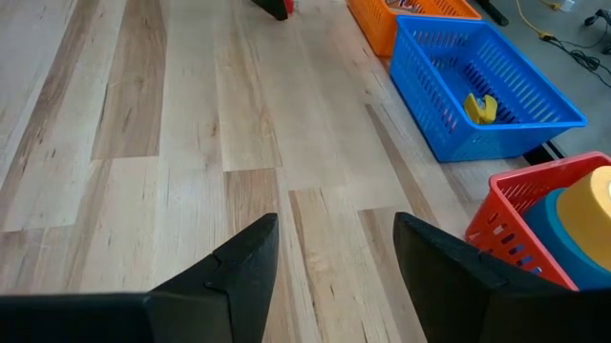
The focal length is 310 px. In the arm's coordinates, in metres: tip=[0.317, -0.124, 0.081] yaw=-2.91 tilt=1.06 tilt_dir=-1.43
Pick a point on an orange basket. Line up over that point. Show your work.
Orange basket: pixel (374, 15)
Spot straight below the gripper: (305, 303)
Gap right in the picture ≈ 0.063 m
Gap up in the picture ≈ 0.290 m
Picture right, in the arm's axes = (cos(yaw), sin(yaw)) = (cos(-2.91), sin(-2.91)) = (-0.973, -0.230)
Picture up, in the arm's axes = (-sin(yaw), cos(yaw)) = (0.230, -0.973)
Move = gap right · picture right + gap up · picture up = 0.063 · (-0.973, -0.230) + 0.290 · (0.230, -0.973) = (0.005, -0.297) m
Target = tip + move = (0.317, -0.124) + (0.005, -0.297) = (0.322, -0.421) m
Length of the move = √(0.005² + (-0.297)²) = 0.297 m
Lined up already (within 0.02 m)? 0.297 ≥ 0.02, so no
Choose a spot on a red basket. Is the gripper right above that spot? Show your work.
Red basket: pixel (499, 232)
Spot straight below the gripper: (305, 303)
Gap right in the picture ≈ 0.113 m
Gap up in the picture ≈ 0.036 m
Picture right, in the arm's axes = (cos(yaw), sin(yaw)) = (cos(-2.91), sin(-2.91)) = (-0.973, -0.230)
Picture up, in the arm's axes = (-sin(yaw), cos(yaw)) = (0.230, -0.973)
Move = gap right · picture right + gap up · picture up = 0.113 · (-0.973, -0.230) + 0.036 · (0.230, -0.973) = (-0.102, -0.061) m
Target = tip + move = (0.317, -0.124) + (-0.102, -0.061) = (0.215, -0.185) m
Length of the move = √((-0.102)² + (-0.061)²) = 0.119 m
Lined up (within 0.02 m)? 0.119 ≥ 0.02, so no
